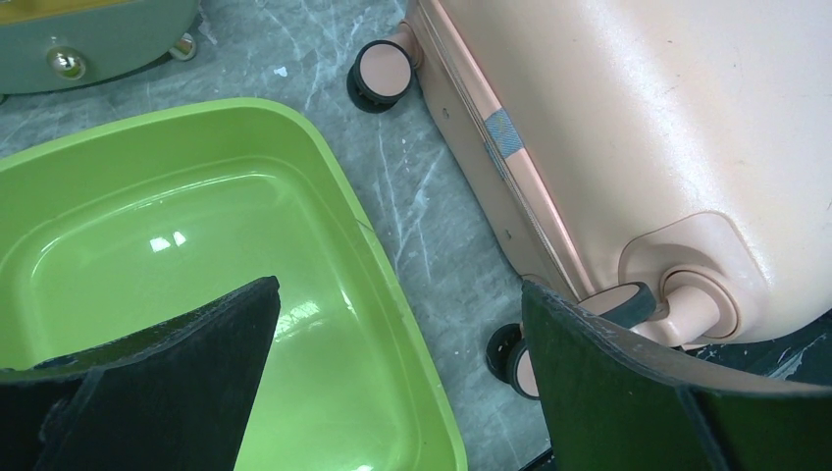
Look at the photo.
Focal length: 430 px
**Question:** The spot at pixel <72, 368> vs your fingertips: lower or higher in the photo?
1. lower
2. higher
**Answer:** 1

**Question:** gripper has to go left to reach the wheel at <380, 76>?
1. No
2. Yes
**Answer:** 2

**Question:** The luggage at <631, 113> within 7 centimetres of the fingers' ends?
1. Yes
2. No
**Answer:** 2

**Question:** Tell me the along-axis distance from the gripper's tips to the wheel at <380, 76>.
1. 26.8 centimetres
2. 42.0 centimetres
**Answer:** 1

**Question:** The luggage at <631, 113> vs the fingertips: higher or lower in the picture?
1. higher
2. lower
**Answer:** 1

